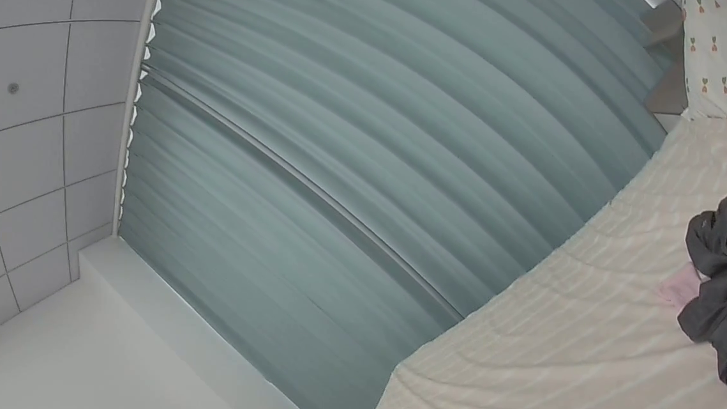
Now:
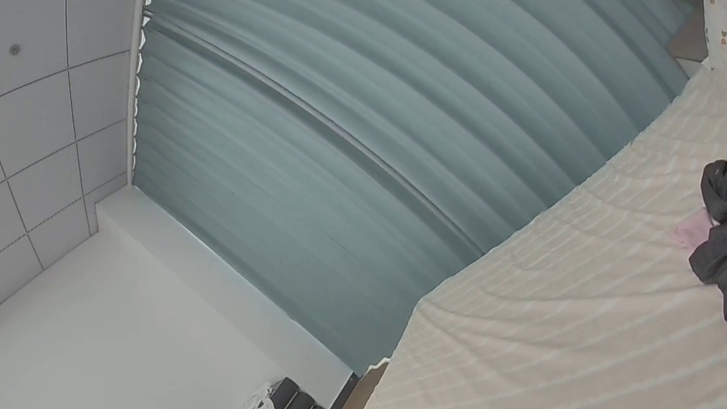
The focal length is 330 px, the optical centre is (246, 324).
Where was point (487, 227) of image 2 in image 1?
[466, 292]
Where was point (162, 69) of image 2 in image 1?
[154, 124]
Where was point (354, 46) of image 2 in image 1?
[339, 113]
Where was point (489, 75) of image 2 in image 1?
[469, 141]
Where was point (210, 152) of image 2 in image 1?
[195, 209]
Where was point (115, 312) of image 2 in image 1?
[89, 362]
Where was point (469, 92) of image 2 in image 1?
[449, 159]
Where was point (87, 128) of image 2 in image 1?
[77, 175]
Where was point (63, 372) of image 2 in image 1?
out of view
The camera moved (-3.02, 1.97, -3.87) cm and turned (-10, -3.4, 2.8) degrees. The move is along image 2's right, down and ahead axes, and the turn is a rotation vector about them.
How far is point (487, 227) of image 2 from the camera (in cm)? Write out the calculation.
Match in image 1: (466, 292)
Lens distortion: too large to triangulate
Depth ~ 139.3 cm
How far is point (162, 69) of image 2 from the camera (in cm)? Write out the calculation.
Match in image 1: (154, 124)
Lens distortion: too large to triangulate
Depth ~ 193.3 cm
